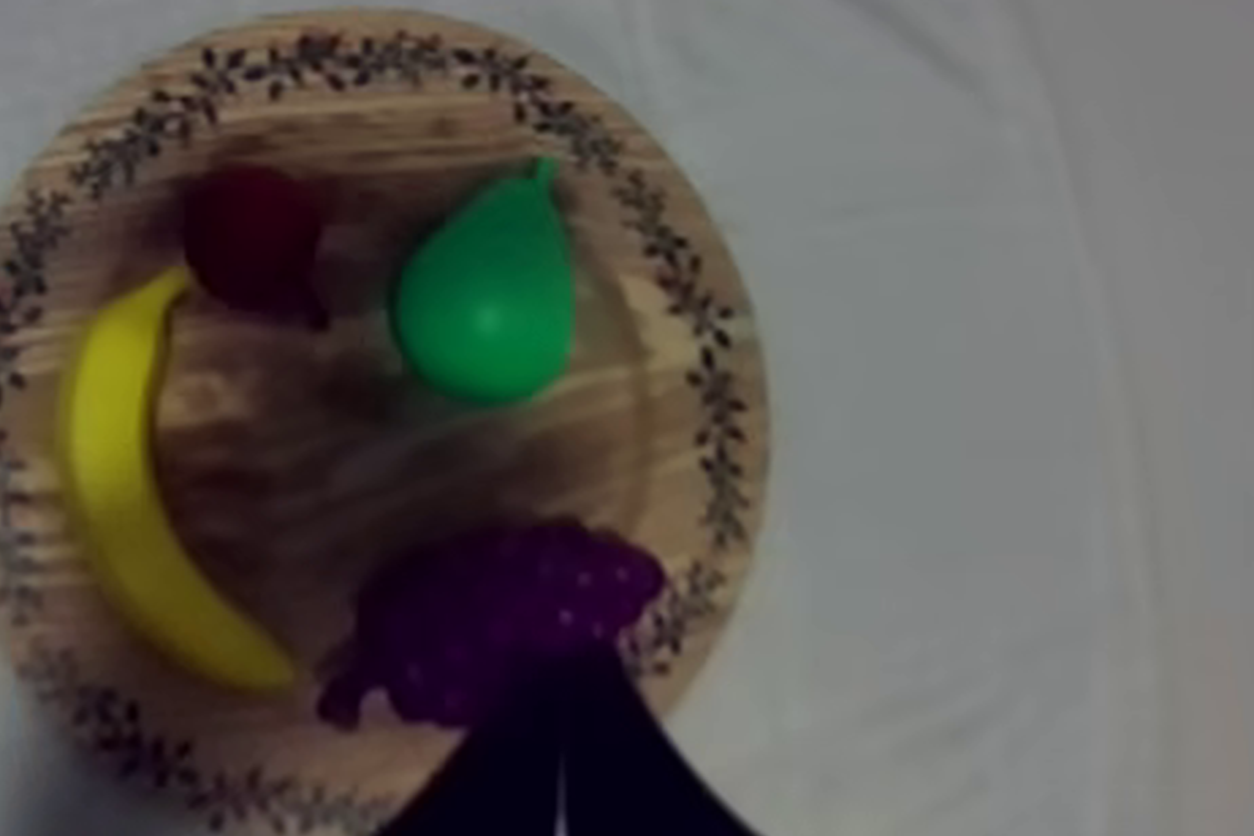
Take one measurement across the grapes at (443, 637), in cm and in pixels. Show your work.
Physical size ~ 12.3 cm
Edges: (319, 709), (616, 538)
Size in pixels = sqrt((616 - 319)**2 + (709 - 538)**2) = 343 px
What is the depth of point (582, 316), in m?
0.397
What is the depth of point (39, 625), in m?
0.322
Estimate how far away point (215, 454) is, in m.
0.352
